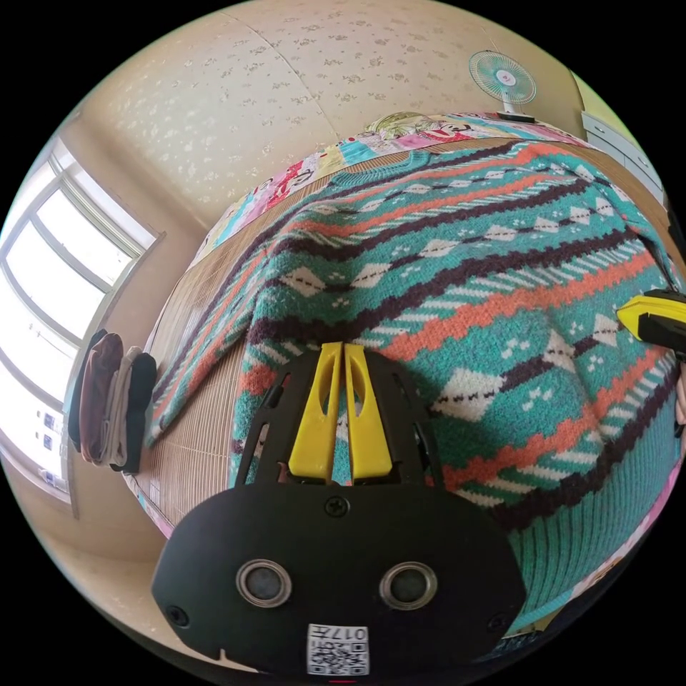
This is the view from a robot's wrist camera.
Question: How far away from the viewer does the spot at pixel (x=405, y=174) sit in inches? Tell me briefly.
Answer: Looks like 11.8 in.

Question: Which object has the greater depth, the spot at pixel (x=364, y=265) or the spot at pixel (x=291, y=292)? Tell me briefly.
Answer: It's the spot at pixel (x=364, y=265).

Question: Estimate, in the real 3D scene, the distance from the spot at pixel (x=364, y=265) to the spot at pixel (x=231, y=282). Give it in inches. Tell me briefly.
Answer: The distance is about 11.4 in.

